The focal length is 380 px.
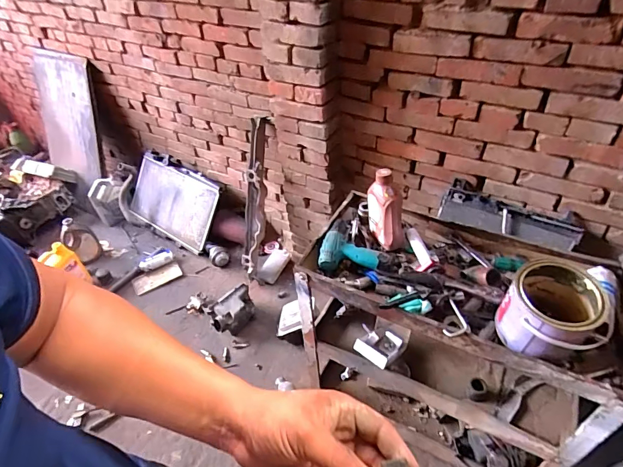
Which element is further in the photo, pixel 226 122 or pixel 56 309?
pixel 226 122

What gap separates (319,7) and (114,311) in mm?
1108

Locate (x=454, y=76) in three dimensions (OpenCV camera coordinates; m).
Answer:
(0.436, -0.481, 1.169)

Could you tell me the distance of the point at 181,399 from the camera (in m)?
0.36

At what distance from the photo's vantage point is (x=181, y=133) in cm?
209.1

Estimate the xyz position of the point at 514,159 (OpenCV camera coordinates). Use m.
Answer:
(0.649, -0.237, 1.223)

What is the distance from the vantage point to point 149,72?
191.6cm

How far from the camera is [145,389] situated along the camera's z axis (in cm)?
36.2

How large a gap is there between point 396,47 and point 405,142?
1.061 ft

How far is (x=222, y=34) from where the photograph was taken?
5.091 ft

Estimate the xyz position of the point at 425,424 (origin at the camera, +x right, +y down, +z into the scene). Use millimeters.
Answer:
(402, 672, 1344)

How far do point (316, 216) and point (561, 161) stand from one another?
0.96 meters

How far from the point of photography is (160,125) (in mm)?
2132

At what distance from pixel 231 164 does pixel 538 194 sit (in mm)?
1423

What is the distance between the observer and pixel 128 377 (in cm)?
36.3

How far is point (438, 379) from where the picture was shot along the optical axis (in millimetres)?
1146

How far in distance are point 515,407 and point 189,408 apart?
39.20 inches

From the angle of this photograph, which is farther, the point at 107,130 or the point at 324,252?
the point at 107,130

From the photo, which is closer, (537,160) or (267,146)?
(537,160)

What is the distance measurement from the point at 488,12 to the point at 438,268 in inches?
27.85

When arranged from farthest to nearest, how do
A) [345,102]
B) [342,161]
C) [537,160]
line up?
1. [342,161]
2. [345,102]
3. [537,160]

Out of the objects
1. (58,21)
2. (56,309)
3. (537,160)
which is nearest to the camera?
(56,309)

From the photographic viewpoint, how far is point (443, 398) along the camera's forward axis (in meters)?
1.04
